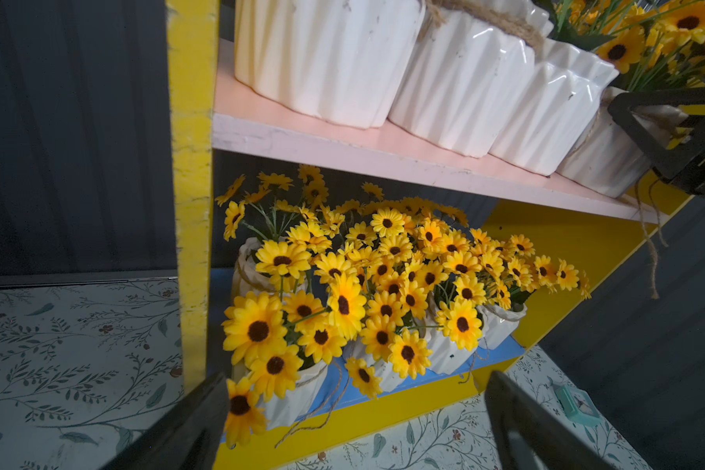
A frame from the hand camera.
Assess: does a 30 mm forward motion of the gripper take the fingertips past the sunflower pot at [322, 54]?
[1] No [2] Yes
1
In which horizontal direction in the image should the gripper be moved to line up with the sunflower pot at [322, 54]?
[1] left [2] right
1
Are the fingertips left or right of the twine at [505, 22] from this viewpoint?
[1] right [2] left
2
